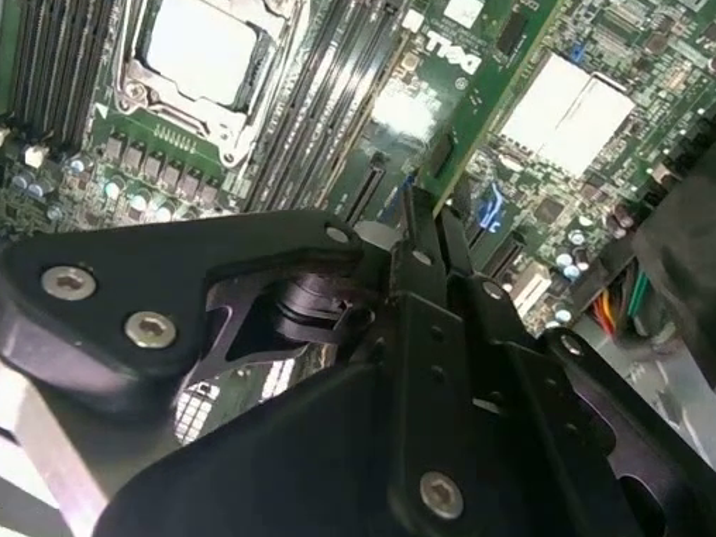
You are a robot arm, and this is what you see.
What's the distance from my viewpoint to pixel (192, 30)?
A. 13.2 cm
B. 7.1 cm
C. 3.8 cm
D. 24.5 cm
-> D. 24.5 cm
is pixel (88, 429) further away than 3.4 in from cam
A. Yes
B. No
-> B. No
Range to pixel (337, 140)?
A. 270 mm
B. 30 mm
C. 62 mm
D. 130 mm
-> A. 270 mm
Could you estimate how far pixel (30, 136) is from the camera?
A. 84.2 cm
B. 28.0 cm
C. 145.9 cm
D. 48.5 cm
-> B. 28.0 cm
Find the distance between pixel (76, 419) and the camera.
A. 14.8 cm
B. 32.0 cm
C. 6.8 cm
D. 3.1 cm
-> C. 6.8 cm
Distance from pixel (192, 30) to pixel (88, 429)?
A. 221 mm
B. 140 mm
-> A. 221 mm
